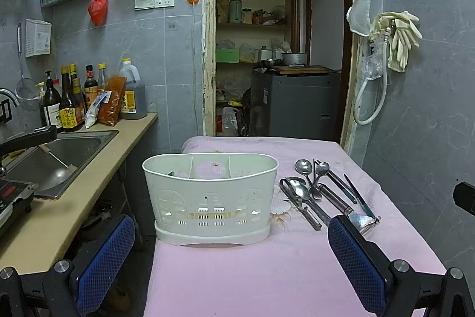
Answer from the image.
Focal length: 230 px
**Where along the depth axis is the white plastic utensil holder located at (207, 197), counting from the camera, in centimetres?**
29.4

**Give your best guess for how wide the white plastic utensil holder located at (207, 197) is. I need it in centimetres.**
17.1

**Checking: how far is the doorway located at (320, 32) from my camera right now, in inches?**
63.0

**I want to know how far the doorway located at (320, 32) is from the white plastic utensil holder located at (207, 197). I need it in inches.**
71.2

